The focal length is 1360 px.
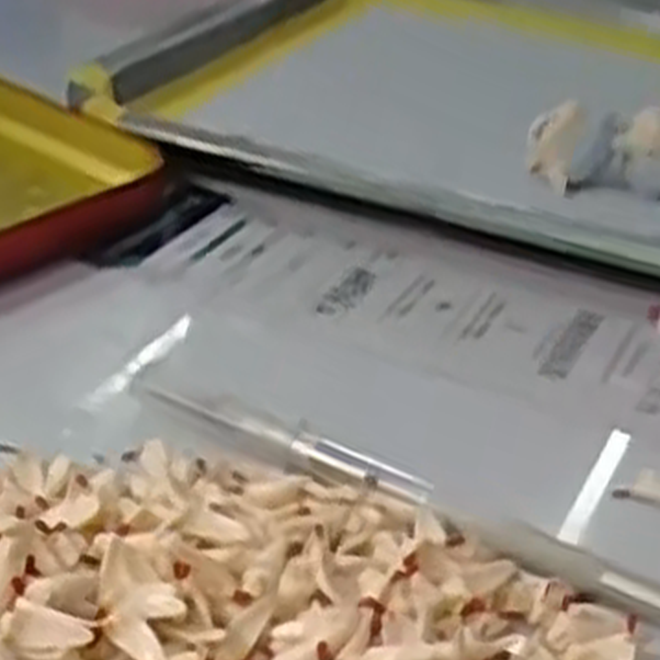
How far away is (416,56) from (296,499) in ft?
1.295

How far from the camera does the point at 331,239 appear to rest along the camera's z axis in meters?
0.415

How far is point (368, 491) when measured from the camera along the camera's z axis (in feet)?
0.935

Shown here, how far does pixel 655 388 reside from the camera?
0.351 meters

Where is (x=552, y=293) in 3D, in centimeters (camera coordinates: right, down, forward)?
(6.4, -1.0, 40.1)

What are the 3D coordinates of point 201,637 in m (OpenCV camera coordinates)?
(-0.023, 0.055, 0.240)

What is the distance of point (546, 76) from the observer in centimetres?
60.4

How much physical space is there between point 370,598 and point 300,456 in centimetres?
5.3

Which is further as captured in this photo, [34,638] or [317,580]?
[317,580]

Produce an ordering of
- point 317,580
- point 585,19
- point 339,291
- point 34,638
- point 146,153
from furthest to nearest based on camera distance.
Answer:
point 585,19 > point 146,153 > point 339,291 > point 317,580 > point 34,638

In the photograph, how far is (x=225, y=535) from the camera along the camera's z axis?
0.858ft

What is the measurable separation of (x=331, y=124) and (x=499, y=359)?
37.1 centimetres

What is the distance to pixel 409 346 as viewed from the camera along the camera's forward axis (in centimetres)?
35.9

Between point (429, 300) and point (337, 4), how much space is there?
0.301 m

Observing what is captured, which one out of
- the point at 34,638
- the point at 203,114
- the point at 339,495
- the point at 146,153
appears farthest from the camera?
the point at 203,114

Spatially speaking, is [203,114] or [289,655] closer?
[289,655]

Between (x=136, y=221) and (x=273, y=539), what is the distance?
160 mm

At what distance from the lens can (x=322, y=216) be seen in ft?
1.381

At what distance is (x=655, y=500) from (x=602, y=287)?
0.105 m

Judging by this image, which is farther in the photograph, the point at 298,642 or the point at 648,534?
the point at 648,534

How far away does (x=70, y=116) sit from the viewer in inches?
17.26

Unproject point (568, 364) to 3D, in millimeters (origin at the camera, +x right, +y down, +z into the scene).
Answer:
(62, 9, 356)

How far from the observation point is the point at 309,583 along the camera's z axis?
10.02 inches
